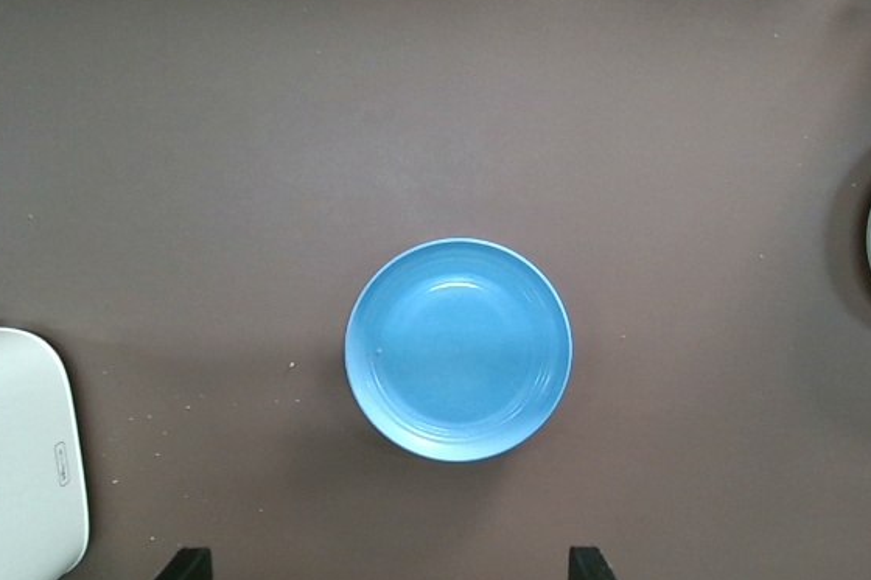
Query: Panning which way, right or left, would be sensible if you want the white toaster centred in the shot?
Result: Left
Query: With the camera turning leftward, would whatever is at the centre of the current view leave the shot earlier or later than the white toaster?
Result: Earlier
